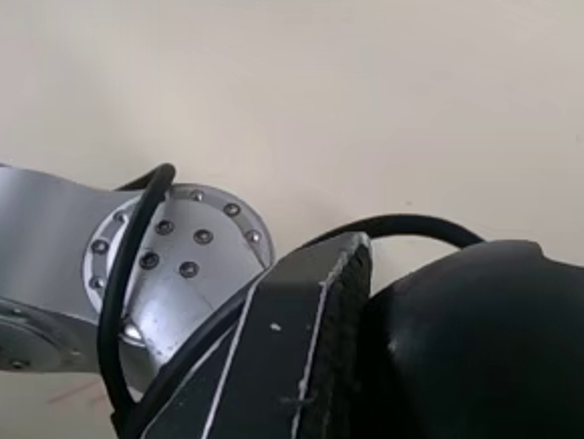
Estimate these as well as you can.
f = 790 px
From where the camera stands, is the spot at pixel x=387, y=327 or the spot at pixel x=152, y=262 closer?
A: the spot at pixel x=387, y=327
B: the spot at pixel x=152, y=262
A
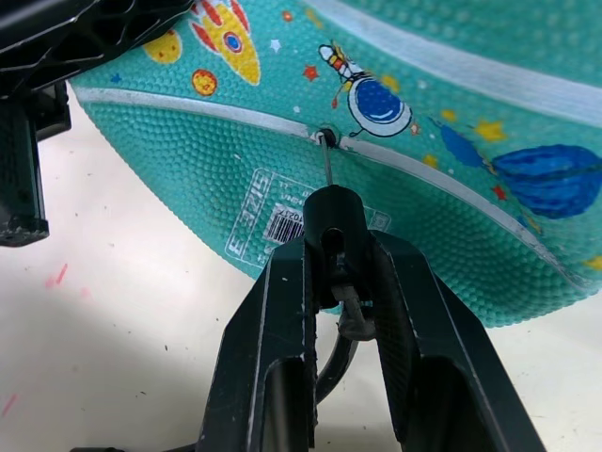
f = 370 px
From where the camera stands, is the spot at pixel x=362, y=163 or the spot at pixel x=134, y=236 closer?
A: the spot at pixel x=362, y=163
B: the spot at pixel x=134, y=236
A
